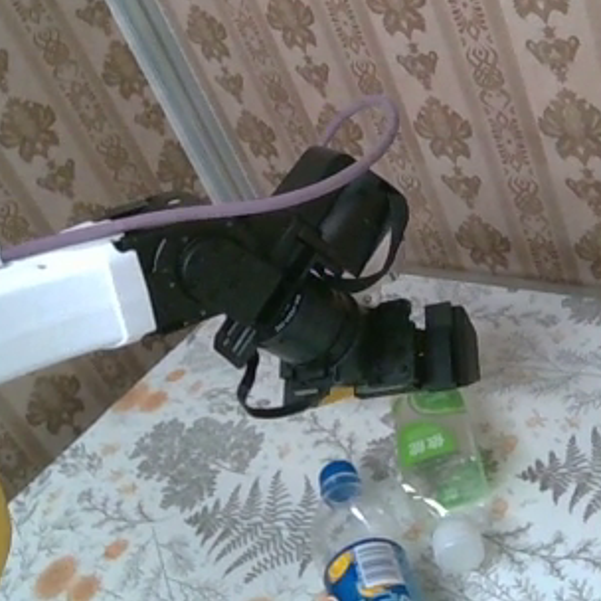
Estimate the true distance between the blue-labelled bottle at (376, 598) and the white cap at (459, 548).
(A) 11.0 inches (B) 3.2 inches (C) 1.8 inches (D) 6.0 inches
B

the white cap at (459, 548) how wide
(A) 0.9 inches (B) 1.3 inches
B

Estimate the distance between the camera and the white cap at (459, 548).
(A) 42.1 inches (B) 20.4 inches
B

